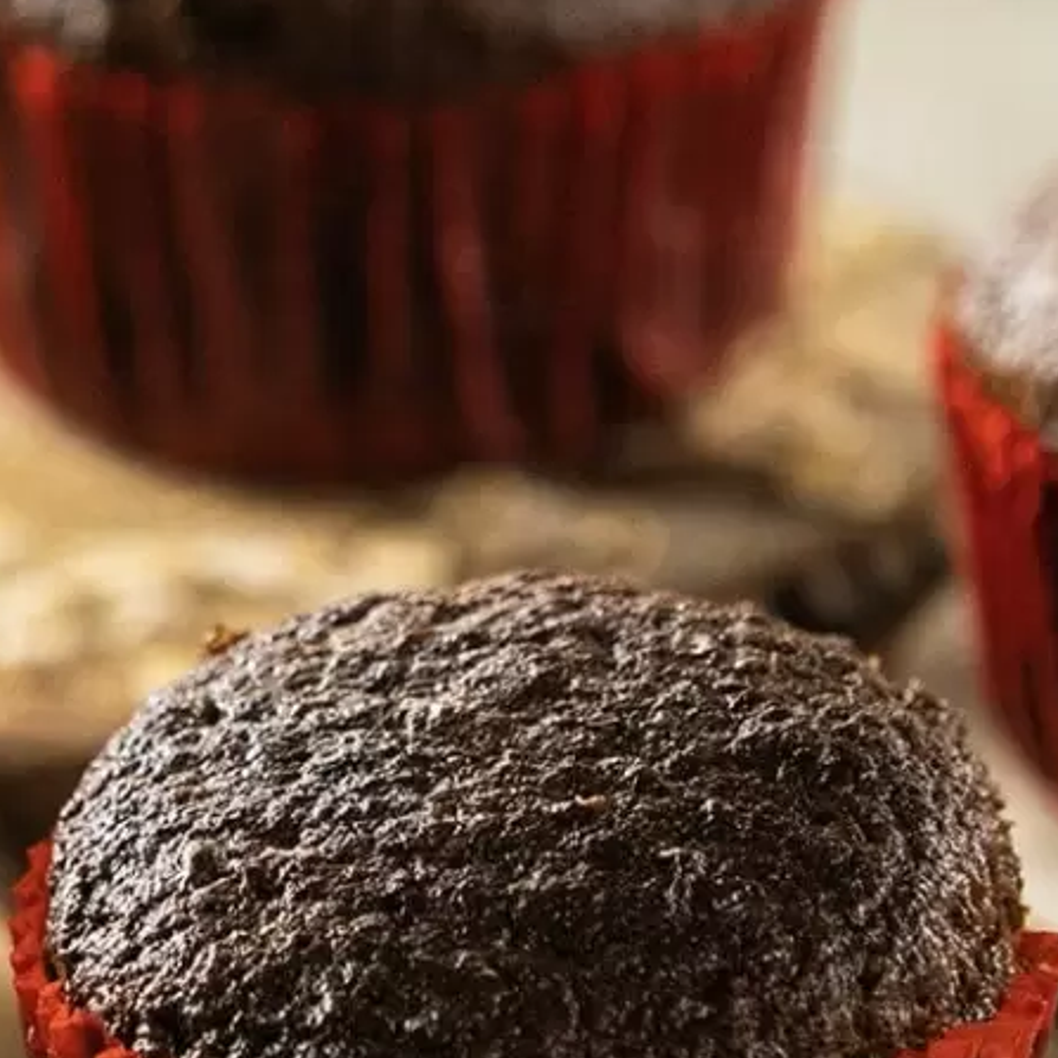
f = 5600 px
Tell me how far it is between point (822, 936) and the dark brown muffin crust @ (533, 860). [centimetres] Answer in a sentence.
Measured in 3D, the distance from point (822, 936) to the dark brown muffin crust @ (533, 860) is 2.0cm.
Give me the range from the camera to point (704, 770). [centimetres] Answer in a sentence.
From the lens, point (704, 770) is about 37.6cm away.
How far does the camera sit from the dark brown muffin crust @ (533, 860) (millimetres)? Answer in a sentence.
From the viewpoint of this photo, the dark brown muffin crust @ (533, 860) is 369mm away.
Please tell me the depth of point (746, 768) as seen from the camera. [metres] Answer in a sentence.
The range from the camera to point (746, 768) is 0.376m.
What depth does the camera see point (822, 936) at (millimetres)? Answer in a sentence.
The camera sees point (822, 936) at a depth of 368mm.
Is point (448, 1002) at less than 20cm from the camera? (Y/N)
N.
